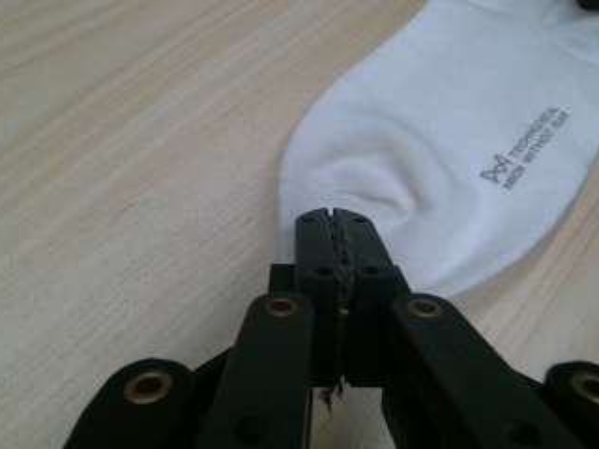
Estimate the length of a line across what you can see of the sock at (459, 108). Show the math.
Actual size ~ 8.2 cm
Edges: (384, 43), (568, 202)
Apparent size = sqrt((568 - 384)**2 + (202 - 43)**2) = 243 px
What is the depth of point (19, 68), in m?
0.141
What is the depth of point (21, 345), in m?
0.102
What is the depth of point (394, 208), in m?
0.106
